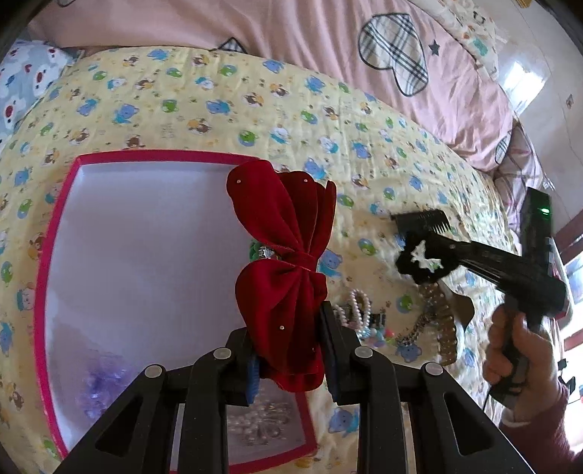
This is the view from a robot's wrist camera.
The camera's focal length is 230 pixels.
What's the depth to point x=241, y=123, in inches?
That's 12.1 inches.
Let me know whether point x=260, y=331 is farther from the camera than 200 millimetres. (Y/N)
N
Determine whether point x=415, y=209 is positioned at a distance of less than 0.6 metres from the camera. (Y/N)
Y
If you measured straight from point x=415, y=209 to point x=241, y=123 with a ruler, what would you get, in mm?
It's about 313 millimetres.
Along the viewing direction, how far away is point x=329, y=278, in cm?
Estimated at 25.8 centimetres.
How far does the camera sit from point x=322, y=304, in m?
Roughly 0.102 metres.
